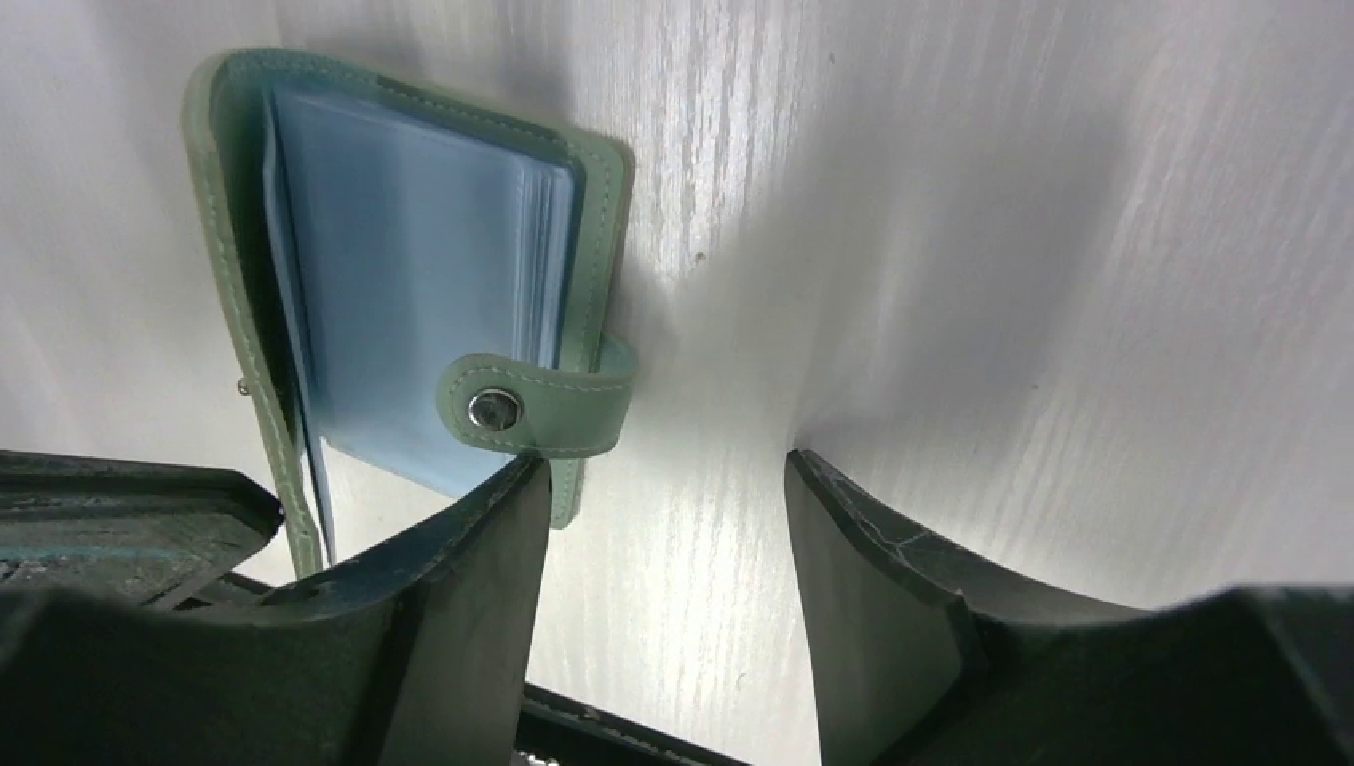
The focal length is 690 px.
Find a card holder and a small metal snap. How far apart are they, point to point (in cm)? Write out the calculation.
Card holder: at (415, 214), depth ≈ 13.7 cm
Small metal snap: at (495, 407), depth ≈ 12.4 cm
Difference across the image ≈ 4.3 cm
Depth difference = 13.7 − 12.4 = 1.3 cm
Total distance = √(difference across the image² + depth difference²) = √(4.3² + 1.3²) = 4.5 cm
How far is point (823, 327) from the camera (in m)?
0.136
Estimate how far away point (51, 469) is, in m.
0.118
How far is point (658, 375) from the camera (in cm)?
15.6
